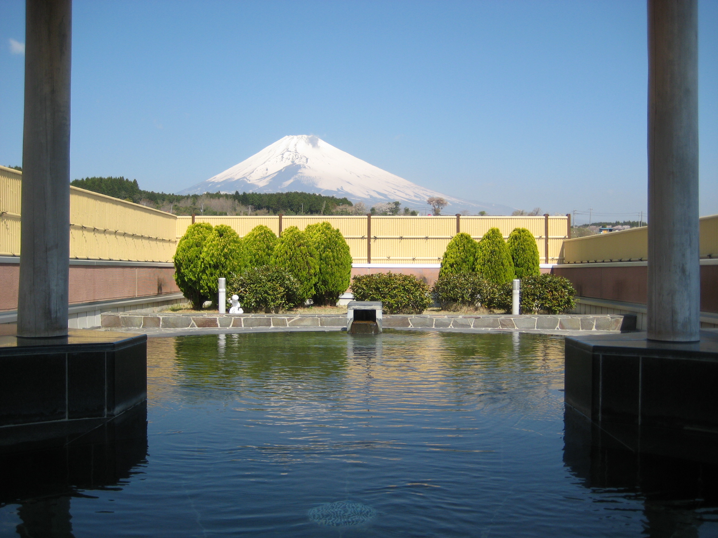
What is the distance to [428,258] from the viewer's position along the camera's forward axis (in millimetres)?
25625

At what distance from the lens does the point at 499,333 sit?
14.6 metres

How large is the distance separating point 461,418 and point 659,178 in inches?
116

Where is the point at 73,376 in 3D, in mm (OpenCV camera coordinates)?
(-2531, 956, 5570)

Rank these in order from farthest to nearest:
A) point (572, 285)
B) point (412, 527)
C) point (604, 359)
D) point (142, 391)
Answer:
point (572, 285), point (142, 391), point (604, 359), point (412, 527)

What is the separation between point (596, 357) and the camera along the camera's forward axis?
556 centimetres

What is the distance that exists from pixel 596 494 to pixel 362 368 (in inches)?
203

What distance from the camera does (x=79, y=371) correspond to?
5574 millimetres

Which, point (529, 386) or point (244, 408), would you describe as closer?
point (244, 408)

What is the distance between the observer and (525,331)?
15.1 m

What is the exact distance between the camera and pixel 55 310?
6020mm

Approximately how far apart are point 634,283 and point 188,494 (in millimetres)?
14838

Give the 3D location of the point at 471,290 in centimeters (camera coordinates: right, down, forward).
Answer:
(332, 64, 1859)

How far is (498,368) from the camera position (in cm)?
903

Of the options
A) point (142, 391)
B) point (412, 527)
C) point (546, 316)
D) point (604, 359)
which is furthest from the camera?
point (546, 316)

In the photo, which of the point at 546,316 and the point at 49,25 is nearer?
the point at 49,25

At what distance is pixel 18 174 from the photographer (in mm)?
12250

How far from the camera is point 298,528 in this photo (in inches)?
134

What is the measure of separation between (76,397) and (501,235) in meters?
17.4

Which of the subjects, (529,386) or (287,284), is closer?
(529,386)

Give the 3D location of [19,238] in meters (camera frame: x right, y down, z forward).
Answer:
(-6.69, -0.61, 12.38)

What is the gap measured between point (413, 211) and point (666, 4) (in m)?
66.1

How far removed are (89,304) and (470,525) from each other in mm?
13502
